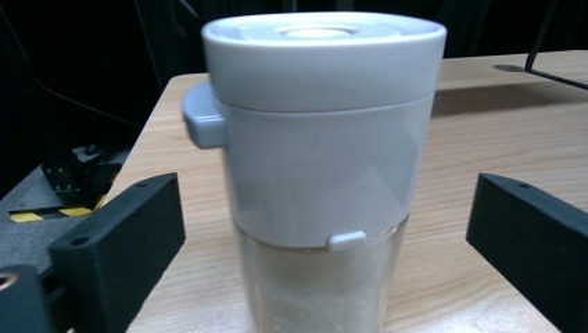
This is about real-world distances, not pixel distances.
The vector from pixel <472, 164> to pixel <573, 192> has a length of 0.076 m.
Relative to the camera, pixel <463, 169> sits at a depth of 0.277 m.
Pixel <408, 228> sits 0.214 m from the camera.
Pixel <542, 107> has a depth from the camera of 0.401 m.
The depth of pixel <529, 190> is 0.082 m.
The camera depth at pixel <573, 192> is 0.247 m.
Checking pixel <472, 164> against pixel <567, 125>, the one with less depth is pixel <472, 164>.
